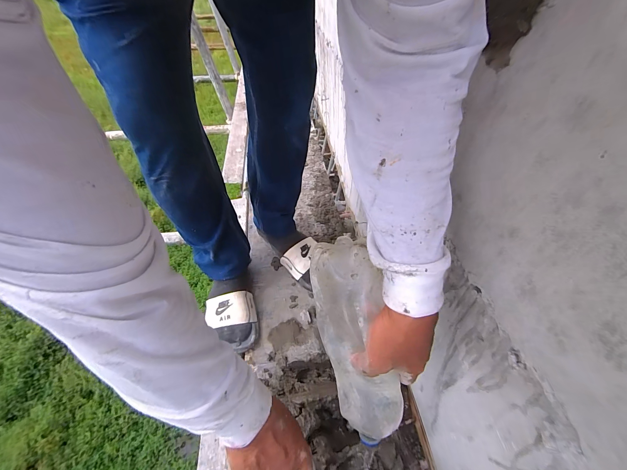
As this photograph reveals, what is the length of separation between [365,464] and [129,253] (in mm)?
430

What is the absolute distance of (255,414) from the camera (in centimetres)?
32.7

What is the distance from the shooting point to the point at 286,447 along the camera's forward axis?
355 mm

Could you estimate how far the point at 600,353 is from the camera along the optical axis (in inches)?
7.17

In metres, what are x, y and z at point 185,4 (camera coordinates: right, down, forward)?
(-0.207, -0.372, 0.460)

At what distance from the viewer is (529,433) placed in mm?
267

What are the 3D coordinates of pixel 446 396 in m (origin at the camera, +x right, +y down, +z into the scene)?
(0.202, 0.244, 0.431)

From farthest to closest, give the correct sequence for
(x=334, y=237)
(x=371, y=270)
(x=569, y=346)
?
(x=334, y=237) > (x=371, y=270) > (x=569, y=346)

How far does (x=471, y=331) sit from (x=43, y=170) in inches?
15.96

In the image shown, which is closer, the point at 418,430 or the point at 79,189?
the point at 79,189

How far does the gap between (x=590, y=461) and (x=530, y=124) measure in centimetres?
24.3

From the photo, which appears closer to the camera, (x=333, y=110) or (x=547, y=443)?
(x=547, y=443)

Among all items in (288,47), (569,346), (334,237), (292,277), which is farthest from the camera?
(334,237)

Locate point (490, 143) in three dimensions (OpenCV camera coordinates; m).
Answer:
(0.164, -0.085, 0.264)

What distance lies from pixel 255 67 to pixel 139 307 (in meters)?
0.476

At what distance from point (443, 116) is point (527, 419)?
0.287 metres

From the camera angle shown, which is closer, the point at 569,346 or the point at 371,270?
the point at 569,346

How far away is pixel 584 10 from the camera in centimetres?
17.6

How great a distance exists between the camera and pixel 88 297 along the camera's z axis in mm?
178

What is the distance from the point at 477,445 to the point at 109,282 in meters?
0.453

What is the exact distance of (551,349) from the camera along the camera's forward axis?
0.712 ft

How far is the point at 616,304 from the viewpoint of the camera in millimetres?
169

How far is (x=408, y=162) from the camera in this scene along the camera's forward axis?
242mm
